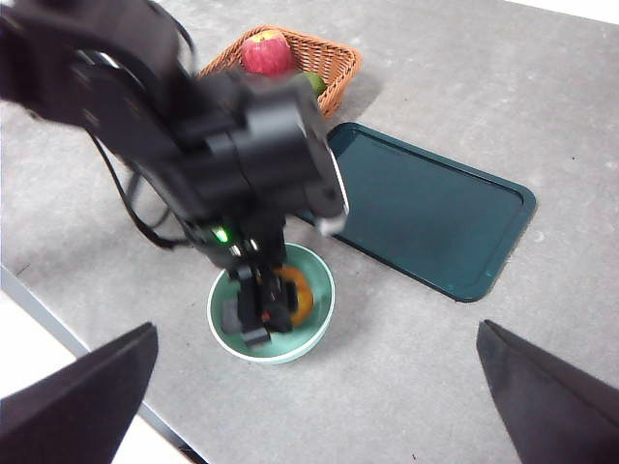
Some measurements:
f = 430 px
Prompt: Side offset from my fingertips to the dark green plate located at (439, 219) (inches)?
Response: 5.4in to the right.

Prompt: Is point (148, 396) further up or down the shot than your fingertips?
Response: Down.

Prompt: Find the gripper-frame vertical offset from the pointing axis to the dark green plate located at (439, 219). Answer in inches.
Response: 3.7in down.

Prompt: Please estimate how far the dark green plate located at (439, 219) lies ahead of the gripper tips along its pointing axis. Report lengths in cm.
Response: 35.4cm.

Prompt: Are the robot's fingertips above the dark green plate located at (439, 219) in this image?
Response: No.

